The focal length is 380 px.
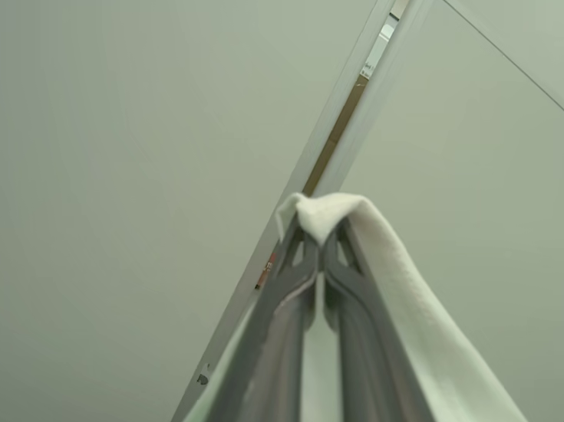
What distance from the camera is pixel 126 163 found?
546 mm

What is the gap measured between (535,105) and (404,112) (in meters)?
0.329

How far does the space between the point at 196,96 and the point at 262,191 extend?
0.176m

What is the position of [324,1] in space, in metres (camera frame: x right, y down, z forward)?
(0.068, -0.333, 0.575)

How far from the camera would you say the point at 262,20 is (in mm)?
554

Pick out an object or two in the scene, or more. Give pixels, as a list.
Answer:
- garment (400, 294)

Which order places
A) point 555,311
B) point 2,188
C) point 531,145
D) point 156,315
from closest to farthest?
point 2,188 < point 156,315 < point 531,145 < point 555,311

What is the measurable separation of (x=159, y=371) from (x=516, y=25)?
2.982 ft

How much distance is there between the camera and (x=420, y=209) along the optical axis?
712 millimetres

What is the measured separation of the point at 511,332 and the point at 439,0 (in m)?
0.759

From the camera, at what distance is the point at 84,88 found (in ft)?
1.670

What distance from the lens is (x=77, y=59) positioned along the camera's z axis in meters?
0.499

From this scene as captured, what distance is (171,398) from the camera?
64.5cm

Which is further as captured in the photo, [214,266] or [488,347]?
[488,347]

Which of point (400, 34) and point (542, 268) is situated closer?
point (400, 34)

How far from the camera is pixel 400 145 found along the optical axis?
669 mm

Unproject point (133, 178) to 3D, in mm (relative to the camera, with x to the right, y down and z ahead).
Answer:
(-212, -47, 552)

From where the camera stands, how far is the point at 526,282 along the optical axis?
2.785ft
